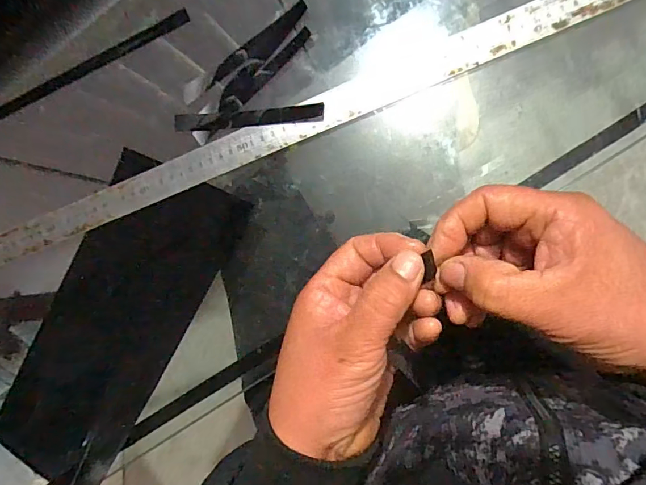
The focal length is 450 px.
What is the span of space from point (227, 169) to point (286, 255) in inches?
3.52

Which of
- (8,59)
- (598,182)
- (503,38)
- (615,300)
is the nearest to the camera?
(615,300)

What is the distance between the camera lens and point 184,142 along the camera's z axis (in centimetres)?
38.6

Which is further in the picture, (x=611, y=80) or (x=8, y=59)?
(x=611, y=80)

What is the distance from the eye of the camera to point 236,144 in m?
0.380

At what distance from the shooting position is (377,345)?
0.236 meters

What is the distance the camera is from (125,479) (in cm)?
123.0

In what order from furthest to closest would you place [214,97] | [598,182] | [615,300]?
1. [598,182]
2. [214,97]
3. [615,300]

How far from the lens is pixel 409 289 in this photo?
0.782ft

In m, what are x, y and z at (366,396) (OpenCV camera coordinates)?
(0.023, 0.083, 0.240)

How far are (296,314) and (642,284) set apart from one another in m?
0.176

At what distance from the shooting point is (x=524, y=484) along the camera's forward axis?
250 millimetres

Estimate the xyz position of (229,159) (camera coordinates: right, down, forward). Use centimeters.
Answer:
(-8.0, -7.1, 38.1)

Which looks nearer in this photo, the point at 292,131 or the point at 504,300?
the point at 504,300

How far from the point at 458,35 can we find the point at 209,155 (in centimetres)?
22.3

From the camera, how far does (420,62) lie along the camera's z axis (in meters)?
0.350

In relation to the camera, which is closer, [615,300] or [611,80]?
[615,300]

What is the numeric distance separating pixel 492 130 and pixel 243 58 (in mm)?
757

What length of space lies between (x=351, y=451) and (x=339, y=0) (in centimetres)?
33.5

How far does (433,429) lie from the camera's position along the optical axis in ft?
0.987

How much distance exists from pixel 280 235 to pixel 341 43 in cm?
16.6

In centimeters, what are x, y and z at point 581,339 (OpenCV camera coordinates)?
(12.0, 4.5, 20.7)

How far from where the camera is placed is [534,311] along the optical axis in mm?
209
